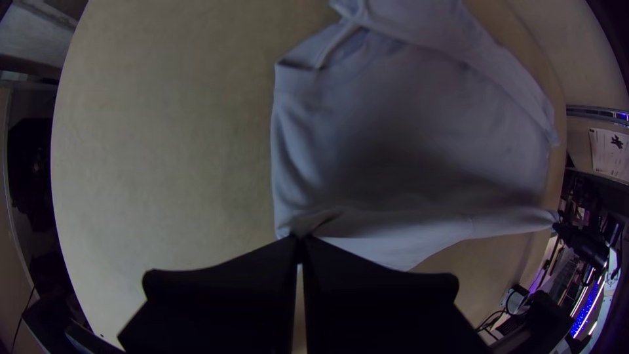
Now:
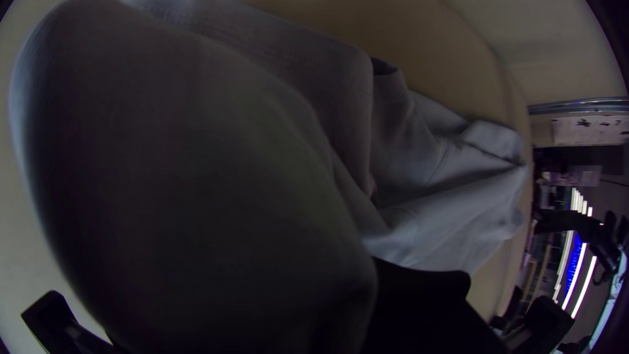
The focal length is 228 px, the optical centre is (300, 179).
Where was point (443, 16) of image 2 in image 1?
out of view
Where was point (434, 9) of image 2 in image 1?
out of view
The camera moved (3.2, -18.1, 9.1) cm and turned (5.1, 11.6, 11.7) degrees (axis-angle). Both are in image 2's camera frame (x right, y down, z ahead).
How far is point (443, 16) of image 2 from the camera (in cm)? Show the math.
In image 1: out of view, so can't triangulate
Estimated depth ≈ 19.7 cm
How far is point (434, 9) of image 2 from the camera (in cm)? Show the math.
In image 1: out of view, so can't triangulate
Estimated depth ≈ 18.8 cm
